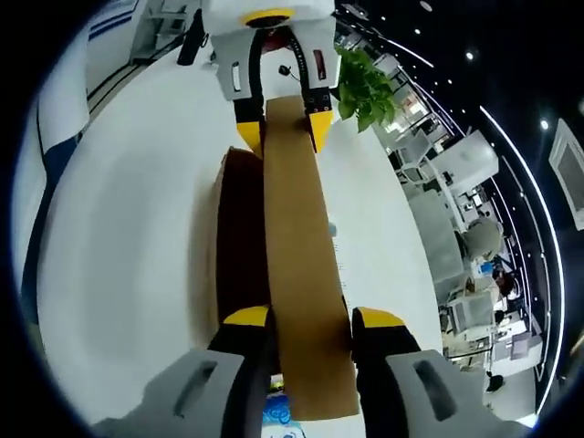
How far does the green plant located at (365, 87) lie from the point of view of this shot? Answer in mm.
457 mm

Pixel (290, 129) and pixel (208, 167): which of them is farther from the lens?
Pixel (208, 167)

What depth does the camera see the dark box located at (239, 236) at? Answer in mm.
290 mm

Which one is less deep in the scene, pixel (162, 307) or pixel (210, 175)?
Pixel (162, 307)

